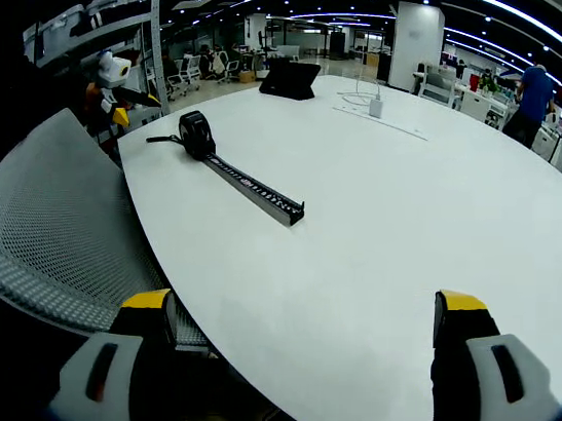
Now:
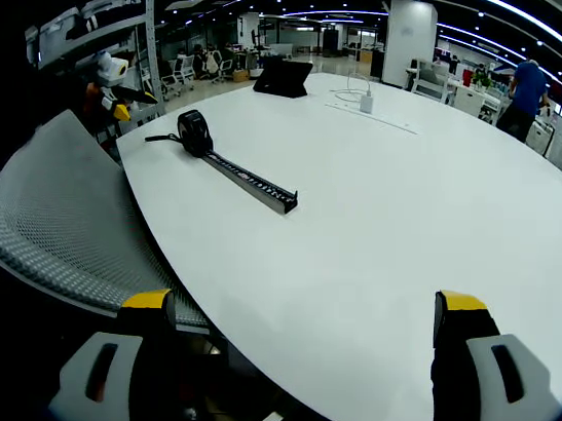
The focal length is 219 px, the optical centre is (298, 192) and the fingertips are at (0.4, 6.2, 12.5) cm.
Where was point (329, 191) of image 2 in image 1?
[336, 200]
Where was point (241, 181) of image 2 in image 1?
[244, 188]
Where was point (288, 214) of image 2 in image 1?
[293, 226]
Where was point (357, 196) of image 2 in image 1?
[366, 206]
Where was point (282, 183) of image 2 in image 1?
[287, 192]
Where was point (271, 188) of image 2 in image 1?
[276, 197]
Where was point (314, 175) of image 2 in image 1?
[321, 182]
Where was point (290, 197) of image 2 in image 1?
[296, 208]
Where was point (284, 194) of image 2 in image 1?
[289, 204]
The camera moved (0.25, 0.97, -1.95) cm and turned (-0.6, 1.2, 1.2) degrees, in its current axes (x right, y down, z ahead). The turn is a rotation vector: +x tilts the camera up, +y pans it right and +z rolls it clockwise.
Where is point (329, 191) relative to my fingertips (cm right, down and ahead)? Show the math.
In image 1: (336, 200)
Lens distortion: small
Without the rotation = (336, 200) rotated by (0.6, -1.2, -1.2) degrees = (331, 197)
Parallax in y = 197 - 191 = 6 px, too small to triangulate
Estimated depth ≈ 32.5 cm
Right of the camera = (x - centre x) · depth / focal length = (329 - 298) · 32.5 / 219 = 4.6 cm
Down from the camera = (y - centre y) · depth / focal length = (191 - 192) · 32.5 / 219 = -0.1 cm
Offset = (right, down, depth) - fingertips = (4.6, -0.1, 32.5) - (0.4, 6.2, 12.5) = (4.2, -6.3, 20.0) cm
Would closing now pinch that exact spot? no
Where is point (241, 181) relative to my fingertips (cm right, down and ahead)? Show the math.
In image 1: (244, 188)
Lens distortion: small
Without the rotation = (244, 188) rotated by (0.6, -1.2, -1.2) degrees = (239, 187)
Parallax in y = 187 - 181 = 6 px, too small to triangulate
Estimated depth ≈ 32.5 cm
Right of the camera ≈ -8.6 cm
Down from the camera ≈ -1.7 cm
Offset = (right, down, depth) - fingertips = (-8.6, -1.7, 32.5) - (0.4, 6.2, 12.5) = (-9.0, -7.9, 20.0) cm
Would closing now pinch that exact spot? no
